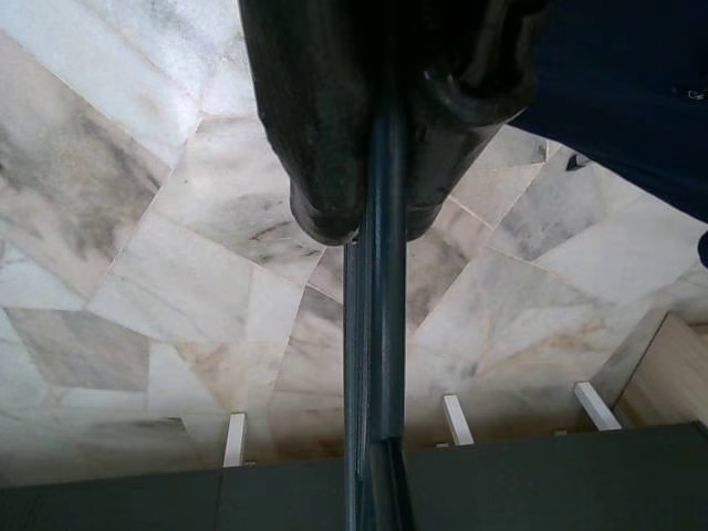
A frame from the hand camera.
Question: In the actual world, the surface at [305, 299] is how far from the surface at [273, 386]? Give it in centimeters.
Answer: 30.6 centimeters

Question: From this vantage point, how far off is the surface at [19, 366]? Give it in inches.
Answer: 40.0 inches

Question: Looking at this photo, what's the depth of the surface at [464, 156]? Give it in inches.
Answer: 2.8 inches

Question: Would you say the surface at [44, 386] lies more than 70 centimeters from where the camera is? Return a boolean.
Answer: true

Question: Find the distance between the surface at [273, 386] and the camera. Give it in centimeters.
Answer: 116.5 centimeters

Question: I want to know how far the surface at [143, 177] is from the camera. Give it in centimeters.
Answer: 80.3 centimeters

